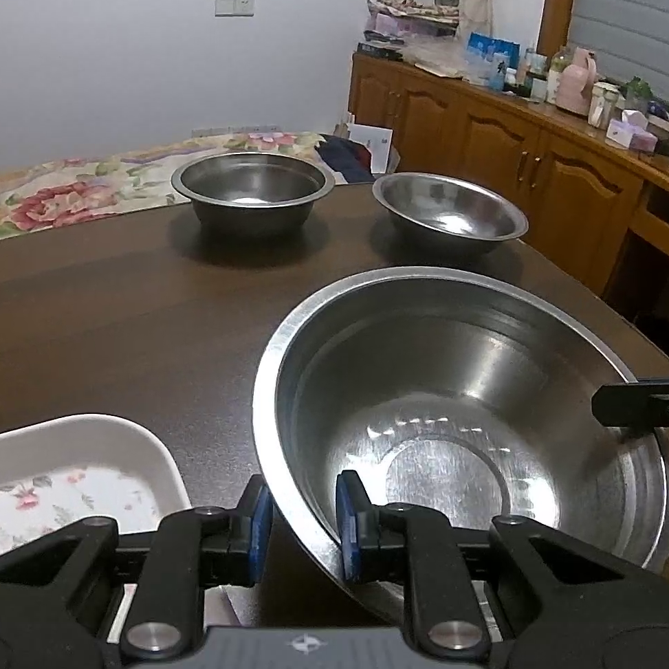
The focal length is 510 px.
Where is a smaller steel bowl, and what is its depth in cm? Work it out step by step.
Pixel: (233, 212)
Endpoints: (184, 195), (323, 195)
Size in the image = 323 - 184 = 139 px
Physical size ≈ 10.4 cm
Distance from the camera = focal length · physical size / size in the image = 510 · 10.4 / 139 = 38.2 cm
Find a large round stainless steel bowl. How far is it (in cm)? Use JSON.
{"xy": [450, 385], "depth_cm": 23.9}
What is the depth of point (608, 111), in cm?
127.1
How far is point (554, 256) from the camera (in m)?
1.423
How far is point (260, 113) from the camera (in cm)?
213.3
